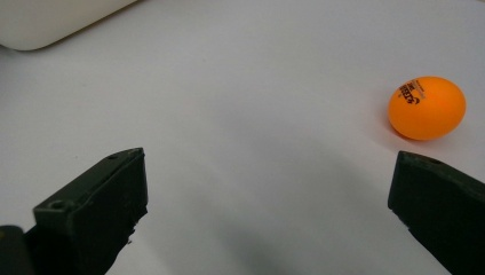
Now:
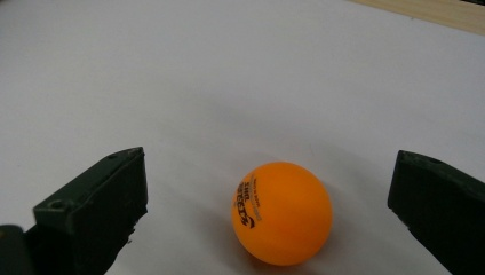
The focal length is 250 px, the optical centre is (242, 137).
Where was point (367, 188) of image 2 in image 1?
[480, 116]
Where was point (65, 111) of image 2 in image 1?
[248, 47]
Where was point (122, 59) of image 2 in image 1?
[281, 19]
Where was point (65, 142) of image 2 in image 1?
[253, 65]
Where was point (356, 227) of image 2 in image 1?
[471, 136]
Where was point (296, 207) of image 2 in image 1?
[448, 96]
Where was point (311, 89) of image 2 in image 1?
[430, 53]
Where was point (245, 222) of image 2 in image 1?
[411, 101]
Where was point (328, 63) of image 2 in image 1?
[444, 37]
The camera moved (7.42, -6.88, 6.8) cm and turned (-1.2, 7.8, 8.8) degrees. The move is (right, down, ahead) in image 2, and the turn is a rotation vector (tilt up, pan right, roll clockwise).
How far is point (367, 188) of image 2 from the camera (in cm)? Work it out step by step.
Match in image 1: (480, 116)
Lens distortion: small
Without the rotation = (480, 116) rotated by (1.2, -7.8, -8.8) degrees = (417, 83)
Shift in y = 83 - 188 = -105 px
Pixels from centre = 83 - 137 = -54 px
Depth = (focal length * move down - pixels from centre * move ahead) / shift = (250 * (-6.88) - (-54) * 6.8) / (-105) = (-1720 - (-367.2)) / (-105) = -1352.8 / (-105) = 12.9 cm
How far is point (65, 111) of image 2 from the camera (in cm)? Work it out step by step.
Match in image 1: (248, 47)
Lens distortion: small
Without the rotation = (248, 47) rotated by (1.2, -7.8, -8.8) degrees = (199, 43)
Shift in x = 199 - 65 = 134 px
Pixels from centre = 199 - 242 = -43 px
Depth = (focal length * move right - pixels from centre * move ahead) / shift = (250 * 7.42 - (-43) * 6.8) / 134 = (1855 - (-292.4)) / 134 = 2147.4 / 134 = 16.0 cm
